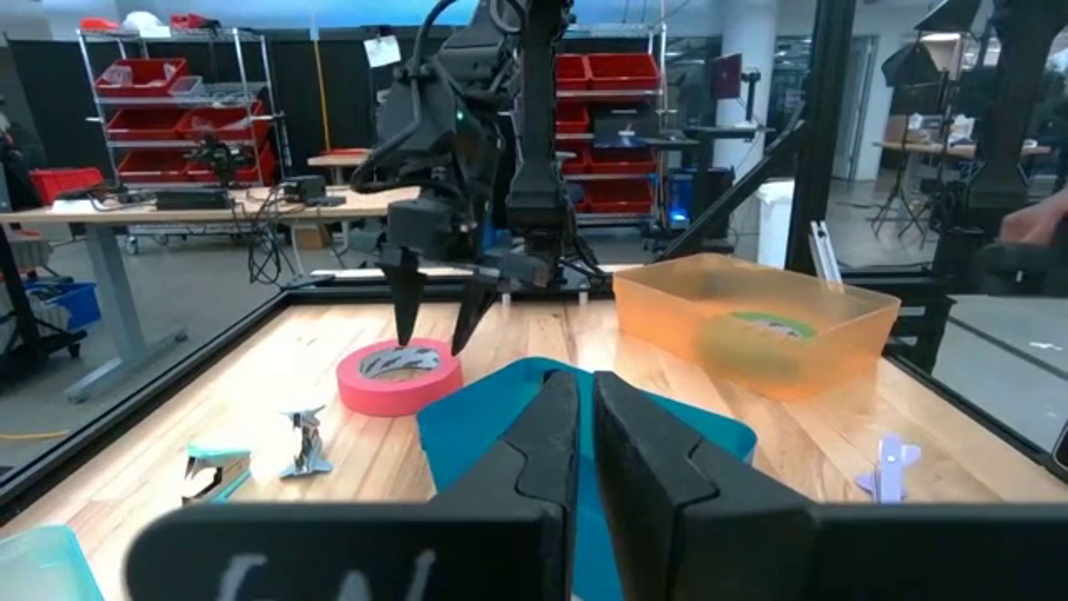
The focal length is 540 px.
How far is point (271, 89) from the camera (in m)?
4.265
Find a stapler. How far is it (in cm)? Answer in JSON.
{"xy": [217, 466], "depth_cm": 40.5}
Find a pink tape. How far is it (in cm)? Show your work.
Pixel: (376, 398)
Edge pixels: (339, 386), (460, 368)
Size in the image = sqrt((460 - 339)^2 + (386 - 368)^2) = 122 px
Real size: about 10.8 cm
Depth = focal length * real size / size in the image = 540 * 10.8 / 122 = 47.8 cm
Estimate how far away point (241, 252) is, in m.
4.406
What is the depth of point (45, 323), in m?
2.617
